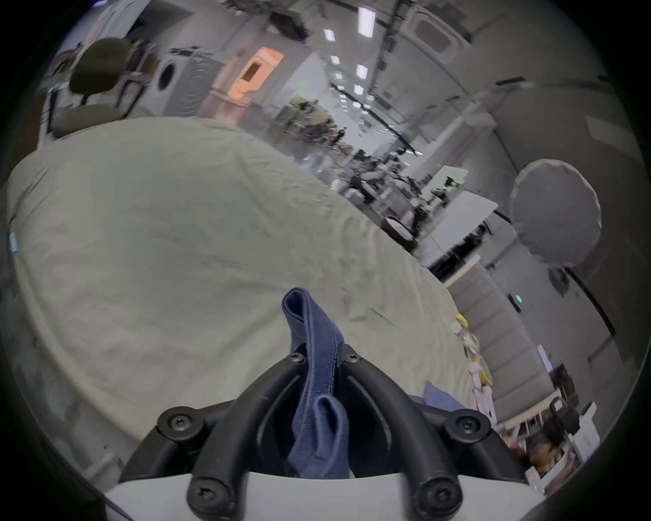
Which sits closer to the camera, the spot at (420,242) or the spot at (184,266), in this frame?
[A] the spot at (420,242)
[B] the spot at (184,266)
B
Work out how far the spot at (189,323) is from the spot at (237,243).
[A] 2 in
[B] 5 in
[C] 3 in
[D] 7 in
D
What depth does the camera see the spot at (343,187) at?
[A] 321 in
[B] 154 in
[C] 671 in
B
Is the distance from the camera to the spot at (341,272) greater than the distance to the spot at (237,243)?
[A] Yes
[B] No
A
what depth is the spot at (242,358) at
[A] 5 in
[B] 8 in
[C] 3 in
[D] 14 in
B
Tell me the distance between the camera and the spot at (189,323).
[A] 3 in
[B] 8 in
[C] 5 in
B
